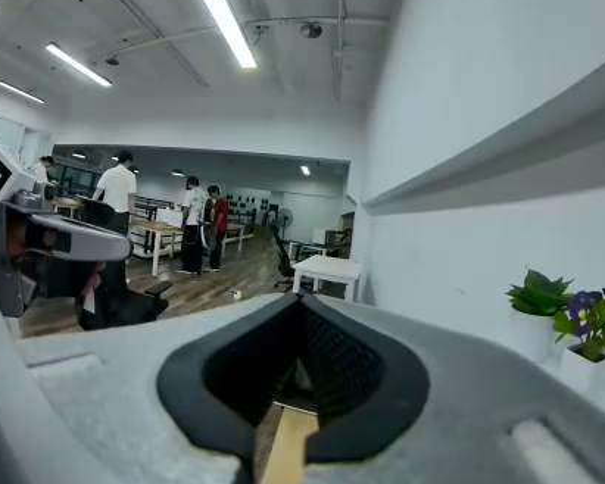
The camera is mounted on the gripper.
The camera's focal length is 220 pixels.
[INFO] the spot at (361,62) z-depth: 1.98 m.
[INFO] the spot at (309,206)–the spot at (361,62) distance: 3.15 m.
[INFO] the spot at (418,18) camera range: 0.74 m.
